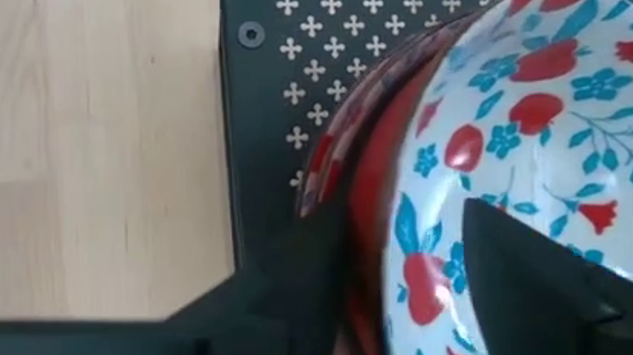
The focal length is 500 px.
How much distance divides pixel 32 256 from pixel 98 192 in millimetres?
52

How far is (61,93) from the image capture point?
1.000 ft

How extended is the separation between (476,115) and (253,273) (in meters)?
0.09

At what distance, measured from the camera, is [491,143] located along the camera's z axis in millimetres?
139

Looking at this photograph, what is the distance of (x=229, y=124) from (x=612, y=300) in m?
0.14

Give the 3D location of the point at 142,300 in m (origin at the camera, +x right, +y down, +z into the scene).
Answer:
(-0.108, 0.077, 0.320)

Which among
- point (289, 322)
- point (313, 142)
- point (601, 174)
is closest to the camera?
point (289, 322)

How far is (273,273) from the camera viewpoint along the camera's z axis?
7.1cm

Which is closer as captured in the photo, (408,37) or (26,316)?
(408,37)

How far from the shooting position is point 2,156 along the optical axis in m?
0.30

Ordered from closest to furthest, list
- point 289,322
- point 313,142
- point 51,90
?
point 289,322, point 313,142, point 51,90

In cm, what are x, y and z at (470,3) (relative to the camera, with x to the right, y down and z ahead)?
(6.2, -6.9, 18.9)

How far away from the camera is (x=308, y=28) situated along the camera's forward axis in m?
0.18

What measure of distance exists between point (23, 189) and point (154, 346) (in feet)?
1.03

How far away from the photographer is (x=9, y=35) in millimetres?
298

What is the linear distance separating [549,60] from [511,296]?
0.08 m

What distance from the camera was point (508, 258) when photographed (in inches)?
3.13

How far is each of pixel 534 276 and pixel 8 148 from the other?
315 mm

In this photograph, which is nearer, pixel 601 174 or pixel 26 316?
pixel 601 174

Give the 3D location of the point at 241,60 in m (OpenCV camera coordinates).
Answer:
(-0.026, -0.042, 0.174)

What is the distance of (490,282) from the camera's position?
3.46 inches

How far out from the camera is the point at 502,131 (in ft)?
0.45

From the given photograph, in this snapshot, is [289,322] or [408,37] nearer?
[289,322]
